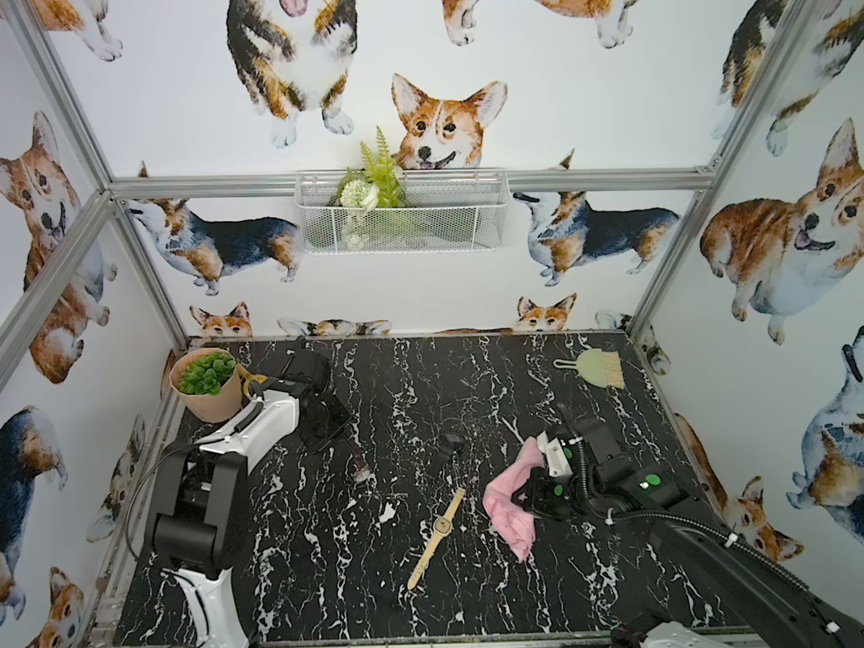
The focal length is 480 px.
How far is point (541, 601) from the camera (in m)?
0.83
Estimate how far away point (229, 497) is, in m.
0.50
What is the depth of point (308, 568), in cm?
87.0
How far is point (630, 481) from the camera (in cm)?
57.2
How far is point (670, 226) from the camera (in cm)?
105.0
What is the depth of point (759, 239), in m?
0.87
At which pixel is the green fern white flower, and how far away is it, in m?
(377, 185), 0.834 m
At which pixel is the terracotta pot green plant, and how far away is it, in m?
(207, 380), 0.968 m
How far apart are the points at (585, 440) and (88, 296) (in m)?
0.89
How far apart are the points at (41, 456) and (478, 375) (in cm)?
87.4
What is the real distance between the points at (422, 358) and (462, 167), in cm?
45.0
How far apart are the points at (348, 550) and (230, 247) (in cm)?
69.8
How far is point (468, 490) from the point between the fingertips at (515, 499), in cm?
17.3
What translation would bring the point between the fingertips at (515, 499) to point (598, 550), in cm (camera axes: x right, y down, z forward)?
17.4, 11.5, 8.0
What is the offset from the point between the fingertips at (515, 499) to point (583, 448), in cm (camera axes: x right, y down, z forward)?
3.7, -11.3, -19.0
